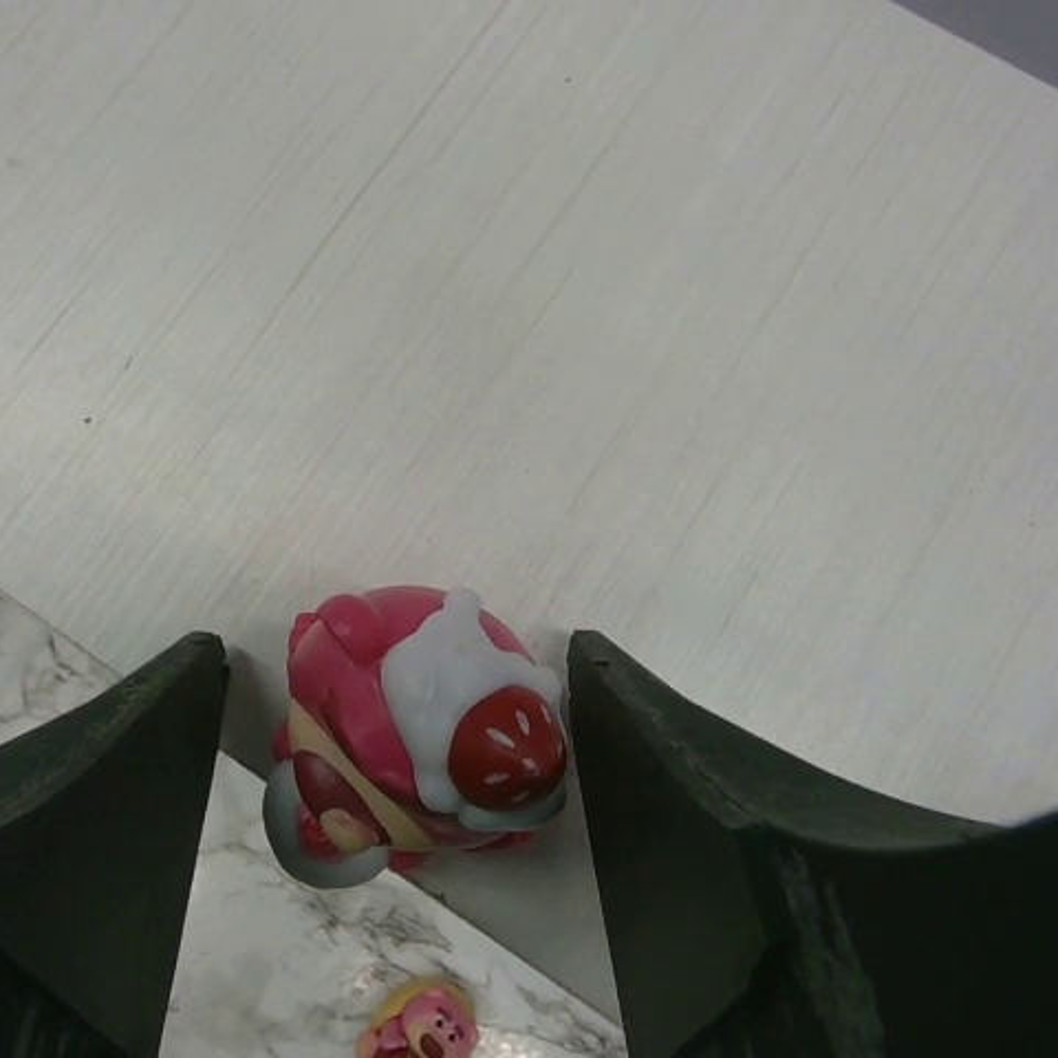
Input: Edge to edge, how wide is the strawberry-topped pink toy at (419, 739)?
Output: 3.6 cm
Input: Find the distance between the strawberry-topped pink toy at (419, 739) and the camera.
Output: 9.6 cm
